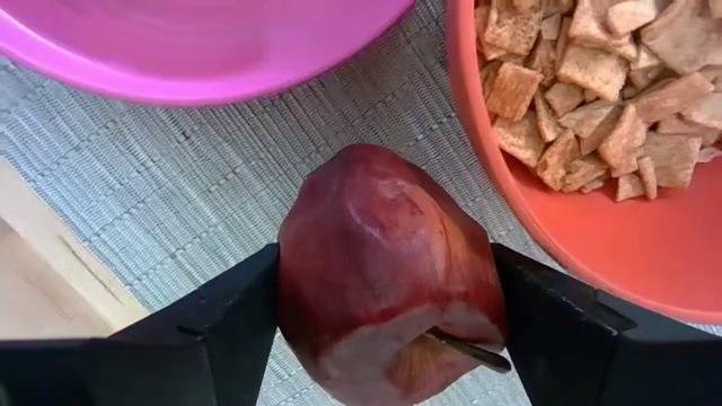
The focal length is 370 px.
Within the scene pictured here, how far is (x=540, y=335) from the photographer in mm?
82

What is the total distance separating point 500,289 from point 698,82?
91mm

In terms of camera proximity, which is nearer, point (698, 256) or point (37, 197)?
point (698, 256)

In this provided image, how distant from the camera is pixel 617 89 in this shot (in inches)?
4.30

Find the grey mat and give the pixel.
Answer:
(169, 193)

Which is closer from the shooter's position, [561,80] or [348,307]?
[348,307]

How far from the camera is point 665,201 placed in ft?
0.426

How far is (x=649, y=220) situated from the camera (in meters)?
0.124

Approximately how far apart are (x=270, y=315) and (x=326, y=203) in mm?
31

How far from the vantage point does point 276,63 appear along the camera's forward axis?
0.397 ft

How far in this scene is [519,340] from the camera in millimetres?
90

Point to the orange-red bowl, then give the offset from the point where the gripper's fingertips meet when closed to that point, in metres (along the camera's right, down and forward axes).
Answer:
(632, 244), offset (0.075, -0.006, 0.005)

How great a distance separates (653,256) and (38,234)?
22.0 cm

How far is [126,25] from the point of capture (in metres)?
0.126

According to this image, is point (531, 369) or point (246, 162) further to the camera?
point (246, 162)

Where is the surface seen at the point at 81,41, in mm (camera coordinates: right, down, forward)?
(-93, -54, 121)

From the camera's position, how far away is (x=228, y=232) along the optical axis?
0.493ft

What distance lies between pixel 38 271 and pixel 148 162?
0.219ft

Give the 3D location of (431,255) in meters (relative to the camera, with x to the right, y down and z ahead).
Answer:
(0.015, 0.011, 0.080)
